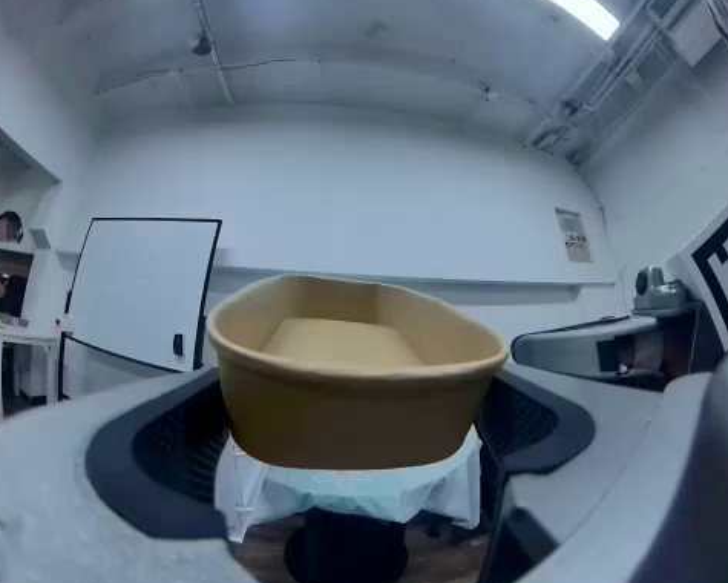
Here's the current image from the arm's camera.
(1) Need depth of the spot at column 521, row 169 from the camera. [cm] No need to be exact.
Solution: 196 cm
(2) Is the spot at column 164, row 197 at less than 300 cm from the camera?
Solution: yes
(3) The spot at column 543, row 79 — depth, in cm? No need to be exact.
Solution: 127 cm
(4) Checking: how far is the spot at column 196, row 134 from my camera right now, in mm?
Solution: 1490 mm
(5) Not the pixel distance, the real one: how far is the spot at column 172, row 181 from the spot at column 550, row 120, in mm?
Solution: 3669 mm
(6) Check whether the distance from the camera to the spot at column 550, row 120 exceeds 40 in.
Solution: yes
